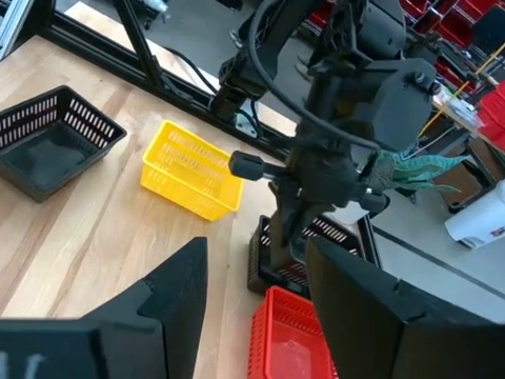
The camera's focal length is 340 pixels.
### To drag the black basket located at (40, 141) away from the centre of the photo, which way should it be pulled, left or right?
Left.

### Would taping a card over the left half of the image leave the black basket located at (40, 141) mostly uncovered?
No.

